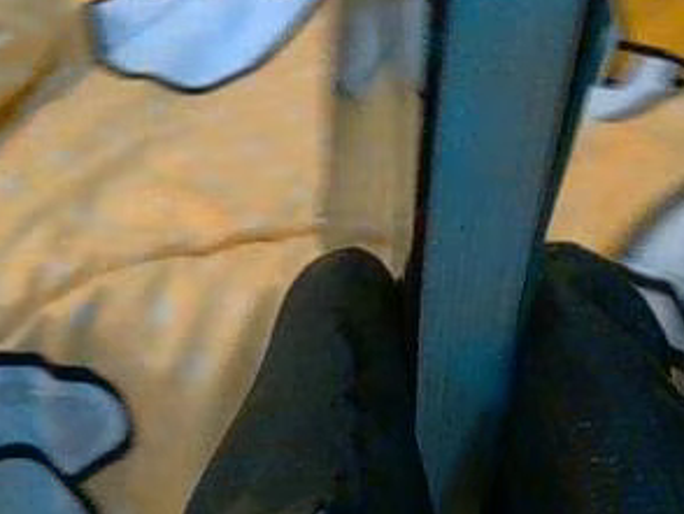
Along the viewing direction, how far away is the spot at pixel <503, 494>?
73 mm
Of the spot at pixel <247, 166> and the spot at pixel <661, 212>, which lies nearer to the camera?
The spot at pixel <661, 212>
How far off is the spot at pixel <606, 243> from whoever took this picture?
335 mm
Tell me which of the spot at pixel <636, 312> and the spot at pixel <271, 282> sits nearer to the lens.
The spot at pixel <636, 312>
How far is it from the spot at pixel <661, 212> over to the spot at pixel <247, 166>?
168 mm
I need to know: is the spot at pixel <73, 236> over 200 mm from the camera? Answer yes or no.
Yes
